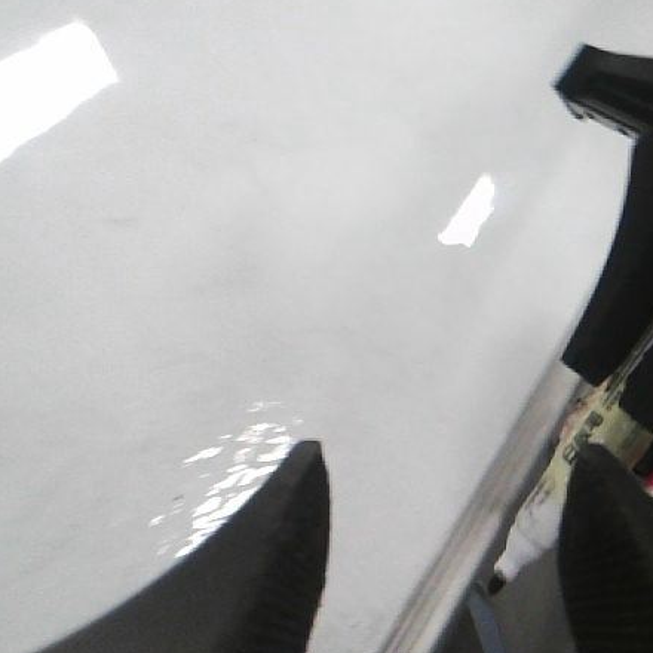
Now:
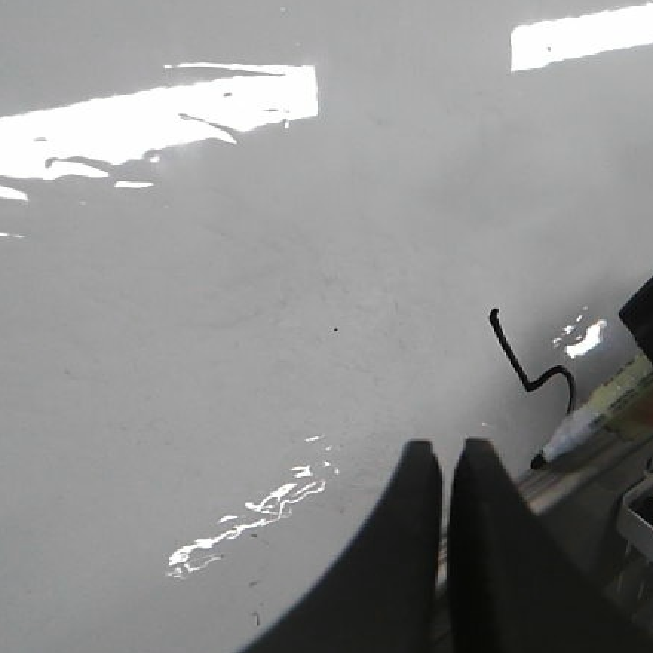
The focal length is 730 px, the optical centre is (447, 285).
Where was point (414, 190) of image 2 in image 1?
[205, 288]
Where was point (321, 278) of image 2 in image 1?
[126, 453]
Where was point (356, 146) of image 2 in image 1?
[111, 270]
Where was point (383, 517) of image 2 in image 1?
on the gripper
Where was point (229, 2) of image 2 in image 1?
out of view
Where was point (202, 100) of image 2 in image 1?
out of view
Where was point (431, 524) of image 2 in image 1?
on the gripper
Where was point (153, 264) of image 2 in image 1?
out of view
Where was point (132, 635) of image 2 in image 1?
out of view
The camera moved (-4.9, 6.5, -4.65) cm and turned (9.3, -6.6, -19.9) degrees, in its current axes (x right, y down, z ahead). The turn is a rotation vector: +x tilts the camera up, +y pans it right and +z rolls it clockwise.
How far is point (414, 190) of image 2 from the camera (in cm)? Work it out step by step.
Match in image 1: (205, 288)
Lens distortion: small
Without the rotation = (205, 288) rotated by (-9.3, 6.6, 19.9) degrees = (286, 337)
Disparity in y = 337 - 190 = 147 px
Pixels from centre = 337 - 285 = 52 px
Depth = (focal length * move down - pixels from centre * move ahead) / disparity = (730 * 6.5 - 52 * (-4.65)) / 147 = (4745 - (-241.8)) / 147 = 4986.8 / 147 = 33.9 cm
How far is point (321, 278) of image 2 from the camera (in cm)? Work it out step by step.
Match in image 1: (126, 453)
Lens distortion: small
Without the rotation = (126, 453) rotated by (-9.3, 6.6, 19.9) degrees = (153, 463)
Disparity in y = 463 - 278 = 185 px
Pixels from centre = 463 - 285 = 178 px
Depth = (focal length * move down - pixels from centre * move ahead) / disparity = (730 * 6.5 - 178 * (-4.65)) / 185 = (4745 - (-827.7)) / 185 = 5572.7 / 185 = 30.1 cm
